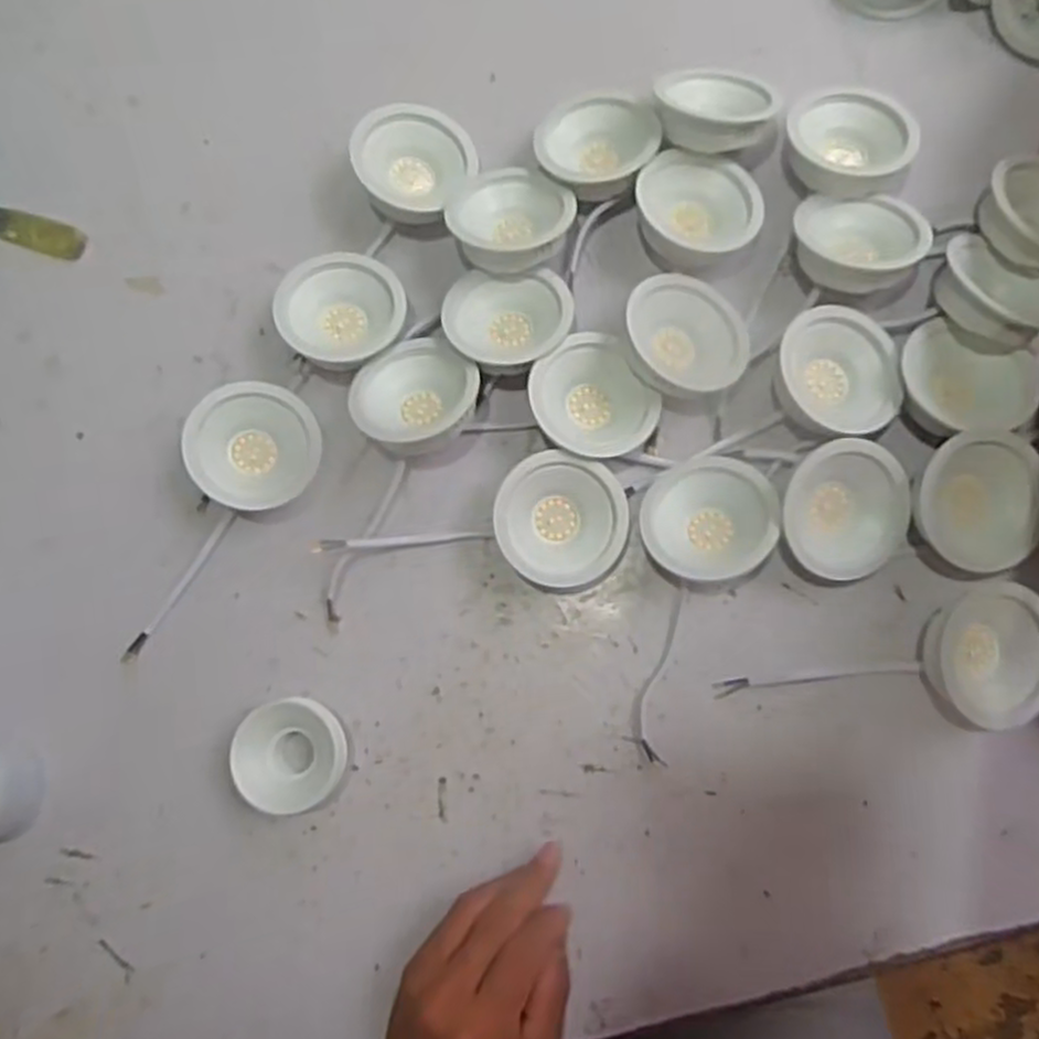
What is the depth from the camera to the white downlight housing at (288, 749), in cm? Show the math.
Edges: (228, 756), (349, 756)
True span parallel to the image plane ≈ 6.5 cm
Span in pixels = 349 − 228 = 121 px
Focal length ≈ 840 px
Distance from the camera = focal length × true span ÷ span in pixels = 840 × 6.5 ÷ 121 = 45.1 cm
